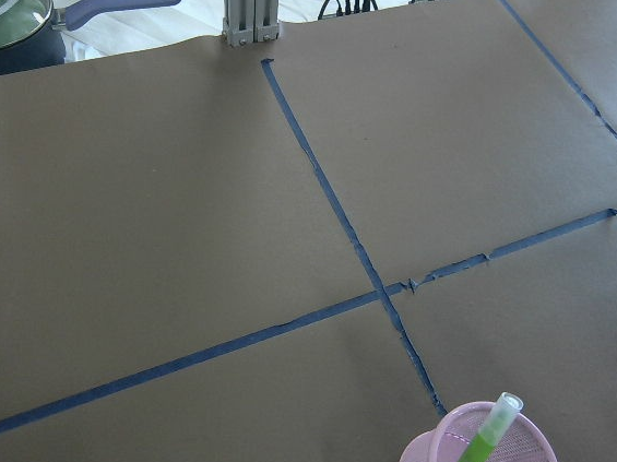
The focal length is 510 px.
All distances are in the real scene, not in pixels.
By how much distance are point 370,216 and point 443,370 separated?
175mm

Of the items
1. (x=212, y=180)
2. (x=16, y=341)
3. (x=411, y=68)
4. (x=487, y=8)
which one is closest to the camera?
(x=16, y=341)

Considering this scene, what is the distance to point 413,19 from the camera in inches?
28.67

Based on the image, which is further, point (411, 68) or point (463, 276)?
point (411, 68)

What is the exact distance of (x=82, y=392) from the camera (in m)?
0.42

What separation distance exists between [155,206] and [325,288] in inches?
7.66

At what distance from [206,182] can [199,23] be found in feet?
1.27

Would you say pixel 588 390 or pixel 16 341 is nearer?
pixel 16 341

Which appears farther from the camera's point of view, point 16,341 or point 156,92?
point 156,92

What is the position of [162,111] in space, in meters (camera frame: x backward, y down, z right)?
(-0.590, -0.138, -0.169)

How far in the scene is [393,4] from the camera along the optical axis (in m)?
0.89

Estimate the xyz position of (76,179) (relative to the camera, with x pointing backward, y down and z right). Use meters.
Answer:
(-0.531, -0.054, -0.241)

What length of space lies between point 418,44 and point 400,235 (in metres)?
0.31

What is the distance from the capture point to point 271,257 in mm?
509

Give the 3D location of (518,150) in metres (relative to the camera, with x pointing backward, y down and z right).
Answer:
(-0.621, -0.099, 0.256)

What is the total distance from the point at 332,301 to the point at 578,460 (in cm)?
25.5

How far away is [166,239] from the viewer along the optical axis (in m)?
0.51

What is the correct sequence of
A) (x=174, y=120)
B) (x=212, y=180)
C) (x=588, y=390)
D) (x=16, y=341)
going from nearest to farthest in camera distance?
(x=16, y=341) → (x=588, y=390) → (x=212, y=180) → (x=174, y=120)

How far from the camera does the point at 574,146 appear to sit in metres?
0.63

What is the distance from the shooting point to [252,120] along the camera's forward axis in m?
0.60

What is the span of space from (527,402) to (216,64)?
0.51 meters

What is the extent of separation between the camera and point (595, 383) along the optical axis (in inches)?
18.75

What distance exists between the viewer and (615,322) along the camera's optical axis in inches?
20.16
